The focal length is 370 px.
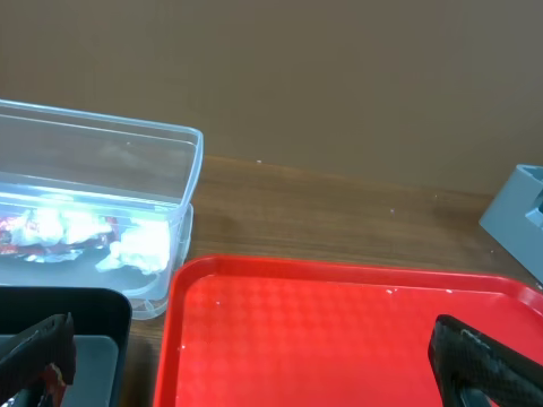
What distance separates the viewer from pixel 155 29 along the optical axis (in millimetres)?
500

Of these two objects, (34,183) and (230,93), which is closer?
(34,183)

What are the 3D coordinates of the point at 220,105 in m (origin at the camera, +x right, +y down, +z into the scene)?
(-0.080, -0.151, 0.563)

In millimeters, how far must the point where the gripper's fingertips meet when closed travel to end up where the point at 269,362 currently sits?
208

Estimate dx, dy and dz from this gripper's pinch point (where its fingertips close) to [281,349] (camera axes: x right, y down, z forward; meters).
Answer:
(0.013, 0.084, 0.200)

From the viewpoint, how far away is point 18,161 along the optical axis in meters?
0.401

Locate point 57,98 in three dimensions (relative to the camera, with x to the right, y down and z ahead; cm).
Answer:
(-32.2, -15.7, 53.4)

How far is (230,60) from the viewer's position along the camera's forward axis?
53.0cm

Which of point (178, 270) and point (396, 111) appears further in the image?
point (396, 111)

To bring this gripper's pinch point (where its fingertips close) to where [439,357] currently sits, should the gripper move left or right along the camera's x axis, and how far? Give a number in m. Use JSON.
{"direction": "right", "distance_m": 0.047}

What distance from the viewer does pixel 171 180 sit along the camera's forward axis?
1.411 feet

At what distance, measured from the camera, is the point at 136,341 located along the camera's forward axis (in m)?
0.277

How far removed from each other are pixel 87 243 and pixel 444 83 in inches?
21.56

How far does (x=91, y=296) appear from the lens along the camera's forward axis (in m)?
0.259

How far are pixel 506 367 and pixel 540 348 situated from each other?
0.375 metres

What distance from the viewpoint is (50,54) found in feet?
1.650

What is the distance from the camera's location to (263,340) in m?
0.299

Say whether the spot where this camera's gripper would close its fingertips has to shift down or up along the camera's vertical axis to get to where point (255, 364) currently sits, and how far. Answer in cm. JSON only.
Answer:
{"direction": "down", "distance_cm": 8.9}

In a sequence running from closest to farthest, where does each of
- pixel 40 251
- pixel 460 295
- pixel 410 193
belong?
pixel 40 251 → pixel 460 295 → pixel 410 193

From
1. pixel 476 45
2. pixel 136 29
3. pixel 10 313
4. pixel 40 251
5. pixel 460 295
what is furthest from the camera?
pixel 476 45

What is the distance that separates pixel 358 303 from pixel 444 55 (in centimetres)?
41.0

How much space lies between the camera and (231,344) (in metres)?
0.290

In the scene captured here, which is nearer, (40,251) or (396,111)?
(40,251)

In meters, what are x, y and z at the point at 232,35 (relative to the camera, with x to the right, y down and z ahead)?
(-0.055, -0.237, 0.514)

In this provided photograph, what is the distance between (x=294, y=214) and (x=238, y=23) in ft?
0.906

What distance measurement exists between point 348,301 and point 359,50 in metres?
0.369

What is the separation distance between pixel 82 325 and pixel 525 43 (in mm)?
678
